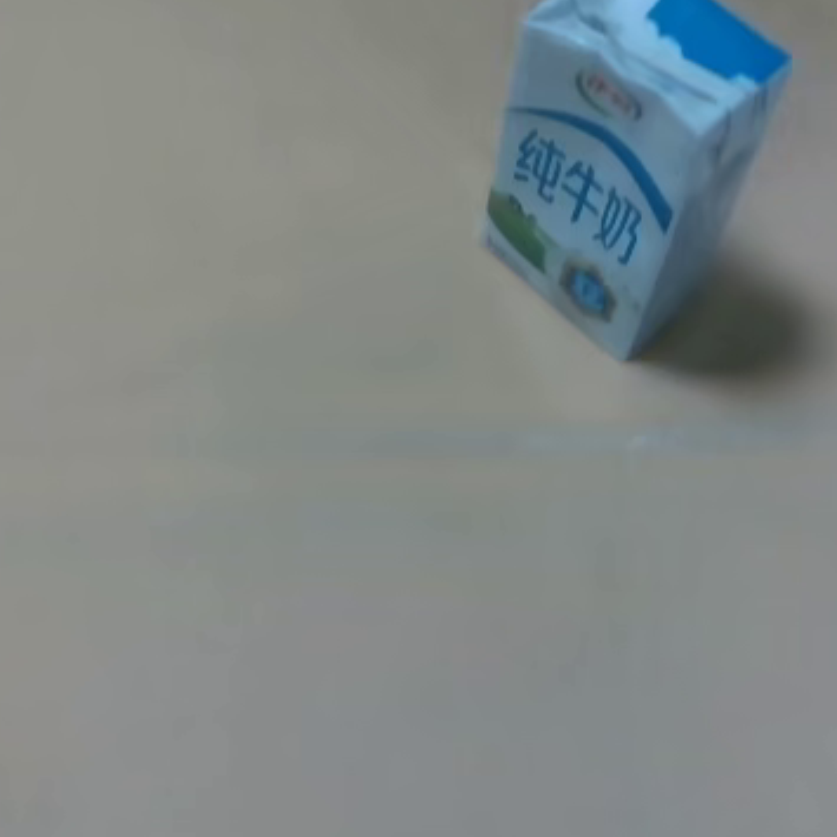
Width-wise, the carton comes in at 7.7 centimetres.
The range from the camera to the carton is 38.5 centimetres.
